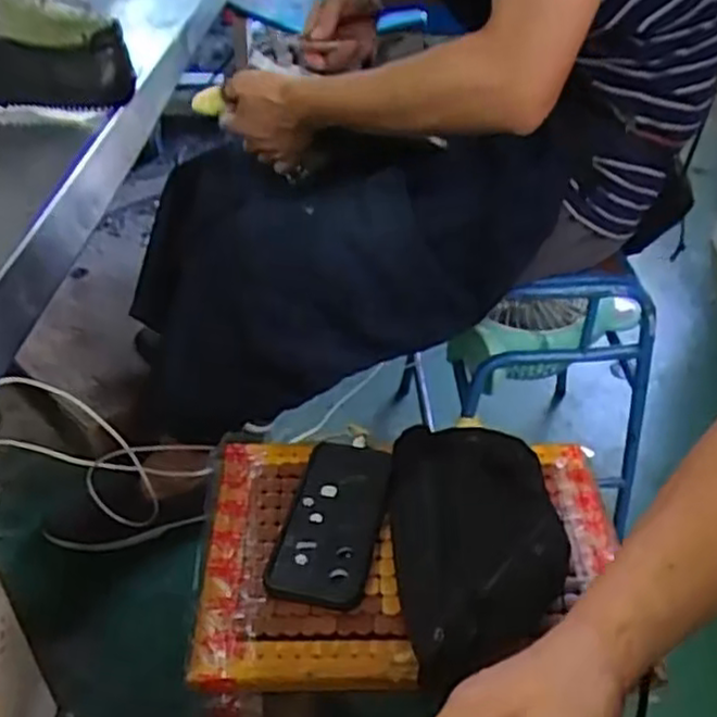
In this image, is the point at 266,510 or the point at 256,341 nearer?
the point at 266,510

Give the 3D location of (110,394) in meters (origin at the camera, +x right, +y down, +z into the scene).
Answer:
(-0.462, 0.068, 1.427)

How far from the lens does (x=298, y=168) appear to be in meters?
0.978

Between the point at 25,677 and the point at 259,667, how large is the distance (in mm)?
456

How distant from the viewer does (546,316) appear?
1183 millimetres

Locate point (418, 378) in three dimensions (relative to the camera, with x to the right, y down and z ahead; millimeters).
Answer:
(115, 38, 1465)

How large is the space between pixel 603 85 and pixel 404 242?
10.91 inches

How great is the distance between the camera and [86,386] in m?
1.419

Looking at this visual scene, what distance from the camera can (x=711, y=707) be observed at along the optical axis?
62.5 cm

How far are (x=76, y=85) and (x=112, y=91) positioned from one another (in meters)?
0.035

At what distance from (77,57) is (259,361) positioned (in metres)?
0.431

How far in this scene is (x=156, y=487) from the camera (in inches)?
47.88

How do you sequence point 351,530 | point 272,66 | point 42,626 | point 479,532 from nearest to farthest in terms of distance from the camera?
point 479,532 < point 351,530 < point 272,66 < point 42,626

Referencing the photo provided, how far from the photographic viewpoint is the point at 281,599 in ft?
2.002

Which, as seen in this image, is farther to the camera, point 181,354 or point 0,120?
point 181,354

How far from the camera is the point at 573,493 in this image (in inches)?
28.31

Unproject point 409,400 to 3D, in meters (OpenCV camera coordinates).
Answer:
(0.107, 0.088, 1.619)

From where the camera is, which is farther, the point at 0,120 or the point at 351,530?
the point at 0,120

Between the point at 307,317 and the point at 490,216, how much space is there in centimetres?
25.5

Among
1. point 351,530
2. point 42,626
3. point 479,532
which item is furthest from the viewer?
point 42,626

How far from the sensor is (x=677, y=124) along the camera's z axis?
2.971ft

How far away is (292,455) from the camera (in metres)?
0.747

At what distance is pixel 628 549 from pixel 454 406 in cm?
110.9
